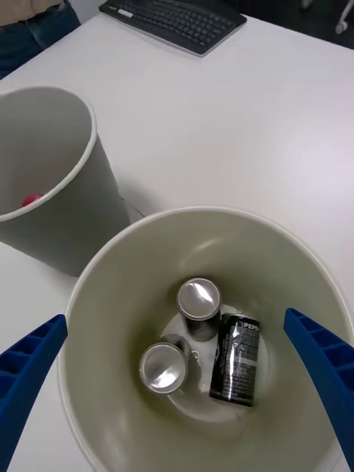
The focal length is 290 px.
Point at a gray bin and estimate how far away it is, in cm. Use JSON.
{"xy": [66, 221], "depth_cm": 32.4}
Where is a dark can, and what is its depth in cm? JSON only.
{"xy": [236, 358], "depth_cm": 34.6}
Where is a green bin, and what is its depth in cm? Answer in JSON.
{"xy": [133, 273], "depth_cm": 28.9}
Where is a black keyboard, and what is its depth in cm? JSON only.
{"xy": [173, 22], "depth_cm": 74.9}
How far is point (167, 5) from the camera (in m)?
0.79
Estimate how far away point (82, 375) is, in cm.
22.2
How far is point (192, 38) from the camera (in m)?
0.70
